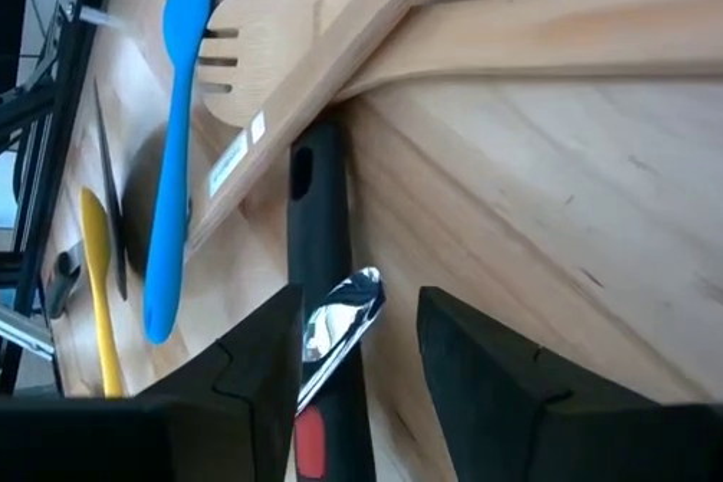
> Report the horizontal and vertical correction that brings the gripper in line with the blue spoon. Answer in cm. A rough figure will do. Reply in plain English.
Go 8 cm to the left and 8 cm up.
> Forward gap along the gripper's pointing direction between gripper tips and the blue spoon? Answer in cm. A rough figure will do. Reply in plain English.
About 17 cm.
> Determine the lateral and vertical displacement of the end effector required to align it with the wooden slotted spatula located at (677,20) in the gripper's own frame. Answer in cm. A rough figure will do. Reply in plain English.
Roughly 6 cm to the right and 6 cm up.
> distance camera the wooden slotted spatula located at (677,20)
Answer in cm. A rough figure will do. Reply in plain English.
9 cm, roughly.
